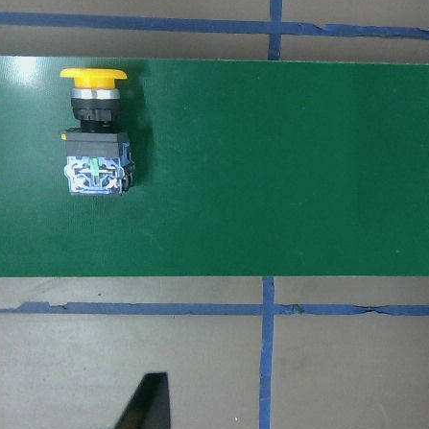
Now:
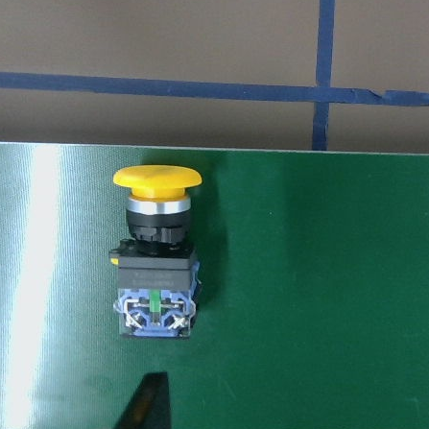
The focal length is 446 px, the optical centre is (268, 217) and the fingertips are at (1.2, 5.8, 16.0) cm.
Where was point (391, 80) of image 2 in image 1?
[330, 16]
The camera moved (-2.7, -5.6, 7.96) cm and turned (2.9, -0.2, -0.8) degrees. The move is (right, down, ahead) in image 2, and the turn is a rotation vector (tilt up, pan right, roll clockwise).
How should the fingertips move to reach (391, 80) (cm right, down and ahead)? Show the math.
Match in image 1: (330, 16)
Lens distortion: small
Corrected for the turn = (330, 16) rotated by (-2.9, 0.2, 0.8) degrees = (333, 43)
Parallax in x = 333 - 391 = -58 px
Pixels from centre = 333 - 268 = 65 px
Depth = (focal length · move right - pixels from centre · move ahead) / parallax = (446 · (-2.7) - 65 · 7.96) / (-58) = (-1204.2 - 517.4) / (-58) = -1721.6 / (-58) = 29.7 cm
Right of the camera = (x - centre x) · depth / focal length = (391 - 268) · 29.7 / 446 = 8.2 cm
Down from the camera = (y - centre y) · depth / focal length = (80 - 217) · 29.7 / 446 = -9.1 cm
From the fingertips = (right, down, depth) - fingertips = (8.2, -9.1, 29.7) - (1.2, 5.8, 16.0) = (7.0, -14.9, 13.7) cm
Between the fingers? no
